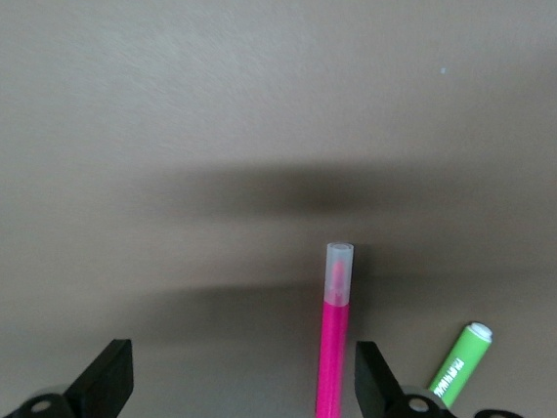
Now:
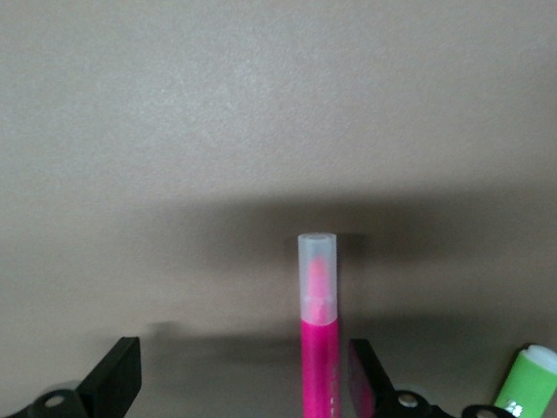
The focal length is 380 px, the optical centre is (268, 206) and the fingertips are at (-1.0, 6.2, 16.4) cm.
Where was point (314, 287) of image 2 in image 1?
[336, 281]
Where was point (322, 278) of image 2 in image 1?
[343, 275]
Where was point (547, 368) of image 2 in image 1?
[482, 338]
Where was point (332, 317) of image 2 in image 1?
[347, 301]
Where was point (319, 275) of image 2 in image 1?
[340, 273]
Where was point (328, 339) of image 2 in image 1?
[342, 316]
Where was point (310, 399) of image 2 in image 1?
[326, 371]
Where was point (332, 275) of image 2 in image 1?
[349, 273]
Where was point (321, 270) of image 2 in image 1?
[342, 269]
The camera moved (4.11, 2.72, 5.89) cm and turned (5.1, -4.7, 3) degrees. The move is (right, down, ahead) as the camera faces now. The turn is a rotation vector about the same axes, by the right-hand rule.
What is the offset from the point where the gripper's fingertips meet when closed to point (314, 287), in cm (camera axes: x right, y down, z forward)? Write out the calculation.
Match in image 1: (336, 281)
Lens distortion: small
With the camera's turn undone = (336, 281) rotated by (-5.1, 4.7, -3) degrees = (376, 314)
Parallax in x = 376 - 314 = 62 px
Pixels from centre = 376 - 268 = 108 px
Depth = (focal length · move right - pixels from centre · move ahead) / parallax = (380 · 4.11 - 108 · 5.89) / 62 = (1561.8 - 636.12) / 62 = 925.68 / 62 = 14.9 cm
Right of the camera = (x - centre x) · depth / focal length = (314 - 268) · 14.9 / 380 = 1.8 cm
Down from the camera = (y - centre y) · depth / focal length = (287 - 206) · 14.9 / 380 = 3.2 cm
Offset = (right, down, depth) - fingertips = (1.8, 3.2, 14.9) - (-1.0, 6.2, 16.4) = (2.8, -3.0, -1.5) cm
Is that point where the fingertips would close? no
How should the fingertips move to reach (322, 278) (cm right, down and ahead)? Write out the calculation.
Match in image 1: (343, 275)
Lens distortion: small
With the camera's turn undone = (343, 275) rotated by (-5.1, 4.7, -3) degrees = (382, 307)
Parallax in x = 382 - 322 = 60 px
Pixels from centre = 382 - 268 = 114 px
Depth = (focal length · move right - pixels from centre · move ahead) / parallax = (380 · 4.11 - 114 · 5.89) / 60 = (1561.8 - 671.46) / 60 = 890.34 / 60 = 14.8 cm
Right of the camera = (x - centre x) · depth / focal length = (322 - 268) · 14.8 / 380 = 2.1 cm
Down from the camera = (y - centre y) · depth / focal length = (278 - 206) · 14.8 / 380 = 2.8 cm
Offset = (right, down, depth) - fingertips = (2.1, 2.8, 14.8) - (-1.0, 6.2, 16.4) = (3.1, -3.4, -1.6) cm
Is that point where the fingertips would close? no
